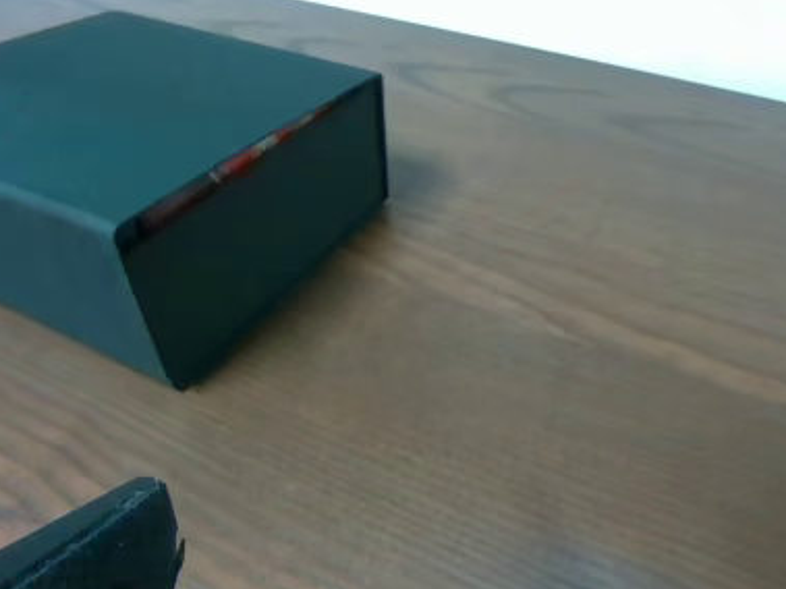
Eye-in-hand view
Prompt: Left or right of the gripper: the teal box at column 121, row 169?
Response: left

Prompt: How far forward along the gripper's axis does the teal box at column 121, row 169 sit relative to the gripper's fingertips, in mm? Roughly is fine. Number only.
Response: 197

